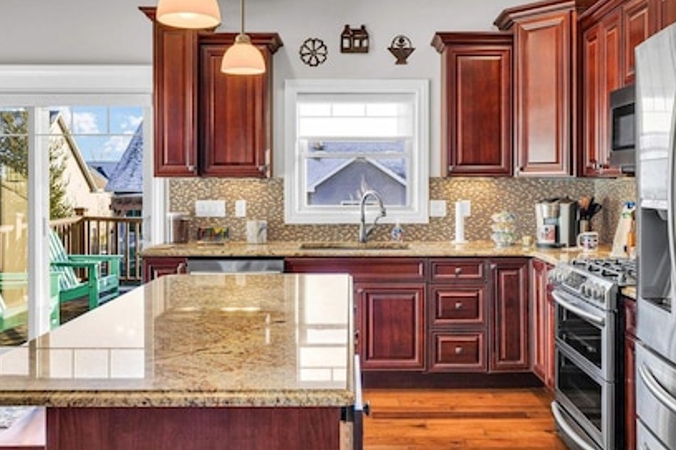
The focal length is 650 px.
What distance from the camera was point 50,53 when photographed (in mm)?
4679

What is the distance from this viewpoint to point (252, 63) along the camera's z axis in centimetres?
279

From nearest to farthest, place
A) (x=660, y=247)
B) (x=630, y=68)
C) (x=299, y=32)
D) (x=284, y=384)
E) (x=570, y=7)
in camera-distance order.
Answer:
(x=284, y=384) < (x=660, y=247) < (x=630, y=68) < (x=570, y=7) < (x=299, y=32)

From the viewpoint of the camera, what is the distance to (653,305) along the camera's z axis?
6.70ft

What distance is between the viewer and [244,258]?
4.11 meters

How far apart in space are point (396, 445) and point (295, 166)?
214 centimetres

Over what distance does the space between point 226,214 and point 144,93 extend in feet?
3.45

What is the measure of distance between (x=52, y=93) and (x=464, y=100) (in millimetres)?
2960

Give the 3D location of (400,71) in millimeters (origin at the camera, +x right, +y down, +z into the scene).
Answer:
(454, -1123, 4669)

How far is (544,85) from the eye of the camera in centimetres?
412

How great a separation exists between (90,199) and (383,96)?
231 cm

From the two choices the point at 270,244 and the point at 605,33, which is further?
the point at 270,244

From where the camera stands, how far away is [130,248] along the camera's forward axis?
4.93 meters

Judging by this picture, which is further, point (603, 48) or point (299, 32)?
point (299, 32)

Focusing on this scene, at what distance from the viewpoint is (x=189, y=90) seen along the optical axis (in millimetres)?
4310

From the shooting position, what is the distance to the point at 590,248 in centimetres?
392

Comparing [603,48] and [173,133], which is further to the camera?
[173,133]

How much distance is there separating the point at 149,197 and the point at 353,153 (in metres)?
1.53

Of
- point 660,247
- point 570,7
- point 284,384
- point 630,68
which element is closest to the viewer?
point 284,384

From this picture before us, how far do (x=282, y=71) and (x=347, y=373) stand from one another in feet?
11.8

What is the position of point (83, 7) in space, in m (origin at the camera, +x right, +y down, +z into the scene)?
(-1.85, -1.58, 4.65)

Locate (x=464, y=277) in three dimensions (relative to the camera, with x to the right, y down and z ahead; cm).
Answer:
(81, 33, 413)

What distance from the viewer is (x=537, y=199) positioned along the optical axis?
184 inches
